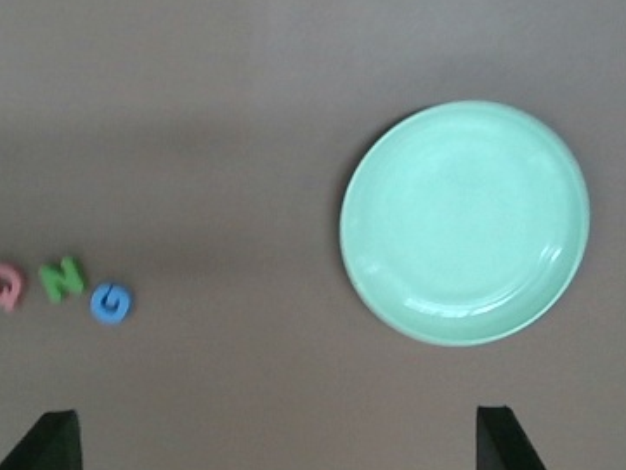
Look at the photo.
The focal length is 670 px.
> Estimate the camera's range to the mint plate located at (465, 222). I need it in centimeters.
55.6 cm.
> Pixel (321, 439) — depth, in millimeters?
604 mm.
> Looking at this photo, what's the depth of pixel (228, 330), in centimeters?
57.9 cm.
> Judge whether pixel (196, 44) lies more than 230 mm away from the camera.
Yes.
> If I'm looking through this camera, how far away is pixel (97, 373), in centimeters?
58.7 cm.
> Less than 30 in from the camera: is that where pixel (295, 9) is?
Yes.
